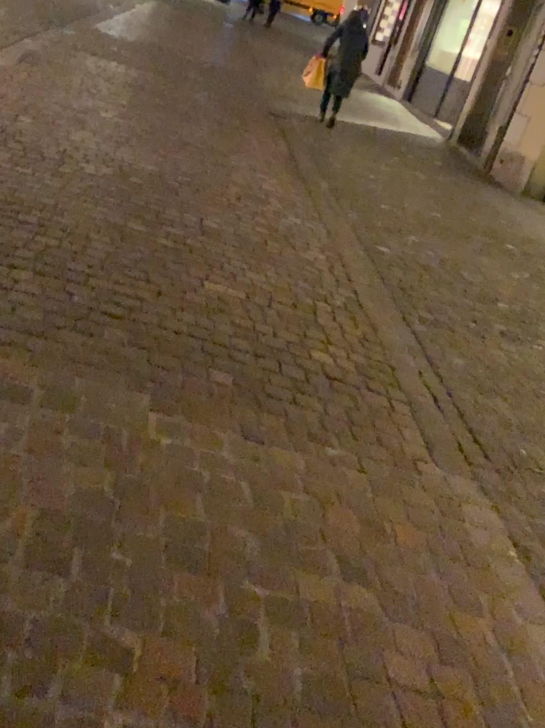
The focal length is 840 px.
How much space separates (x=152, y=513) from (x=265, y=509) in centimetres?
35

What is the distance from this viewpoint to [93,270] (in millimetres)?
3473

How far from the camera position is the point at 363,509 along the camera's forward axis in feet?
8.34

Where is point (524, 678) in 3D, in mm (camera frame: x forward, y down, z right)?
(2103, 762, 613)

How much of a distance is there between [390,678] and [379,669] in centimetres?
3

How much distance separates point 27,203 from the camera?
12.9 feet

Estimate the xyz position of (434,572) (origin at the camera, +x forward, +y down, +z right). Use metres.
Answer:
(2.38, 0.58, 0.45)

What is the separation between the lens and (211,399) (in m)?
2.83

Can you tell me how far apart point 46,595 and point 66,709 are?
0.93 ft

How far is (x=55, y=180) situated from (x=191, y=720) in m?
3.36

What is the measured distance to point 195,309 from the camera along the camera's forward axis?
3493 millimetres

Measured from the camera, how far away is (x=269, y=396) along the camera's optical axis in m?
3.02

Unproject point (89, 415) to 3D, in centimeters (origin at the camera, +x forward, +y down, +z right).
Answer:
(245, 15, -53)

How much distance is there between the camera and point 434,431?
3.26m

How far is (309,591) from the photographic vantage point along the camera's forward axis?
6.89 feet

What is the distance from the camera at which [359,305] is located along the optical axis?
4.32 m

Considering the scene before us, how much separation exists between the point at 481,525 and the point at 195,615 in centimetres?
117
